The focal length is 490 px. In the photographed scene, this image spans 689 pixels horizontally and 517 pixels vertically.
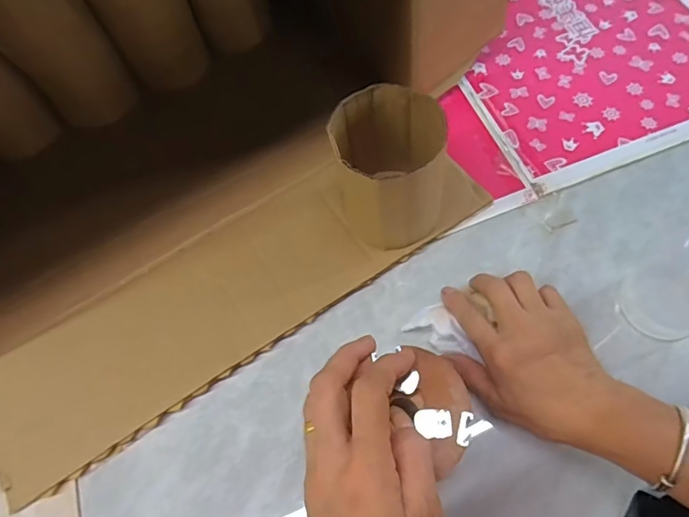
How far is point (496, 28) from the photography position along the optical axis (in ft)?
1.57

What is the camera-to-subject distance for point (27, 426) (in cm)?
39.6

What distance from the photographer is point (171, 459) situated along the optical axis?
379mm

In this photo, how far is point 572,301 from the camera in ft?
1.29

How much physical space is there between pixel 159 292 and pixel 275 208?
4.90 inches

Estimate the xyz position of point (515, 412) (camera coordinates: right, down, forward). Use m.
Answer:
(0.116, 0.104, 0.322)

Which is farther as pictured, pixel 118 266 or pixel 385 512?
pixel 118 266

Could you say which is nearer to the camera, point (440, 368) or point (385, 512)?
point (385, 512)

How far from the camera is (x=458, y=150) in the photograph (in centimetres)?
47.2

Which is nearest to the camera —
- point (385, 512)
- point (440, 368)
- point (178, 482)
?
point (385, 512)

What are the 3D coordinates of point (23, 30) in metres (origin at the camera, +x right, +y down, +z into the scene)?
(-0.264, -0.189, 0.424)

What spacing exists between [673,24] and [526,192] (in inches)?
11.23

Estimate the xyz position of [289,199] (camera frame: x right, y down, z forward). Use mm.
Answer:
(-50, -55, 460)

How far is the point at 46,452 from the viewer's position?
38.6 cm

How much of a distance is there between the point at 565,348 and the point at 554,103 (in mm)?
283

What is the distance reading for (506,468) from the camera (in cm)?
34.5

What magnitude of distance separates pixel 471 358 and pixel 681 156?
0.29 meters

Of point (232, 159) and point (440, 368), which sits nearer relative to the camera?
point (440, 368)

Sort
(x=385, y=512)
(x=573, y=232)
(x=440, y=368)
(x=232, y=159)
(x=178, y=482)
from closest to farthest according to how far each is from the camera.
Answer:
(x=385, y=512)
(x=440, y=368)
(x=178, y=482)
(x=573, y=232)
(x=232, y=159)

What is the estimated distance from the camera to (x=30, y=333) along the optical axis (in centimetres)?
42.9

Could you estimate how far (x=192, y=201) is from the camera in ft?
1.59

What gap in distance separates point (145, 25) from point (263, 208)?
0.21m

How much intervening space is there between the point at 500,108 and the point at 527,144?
0.176 ft
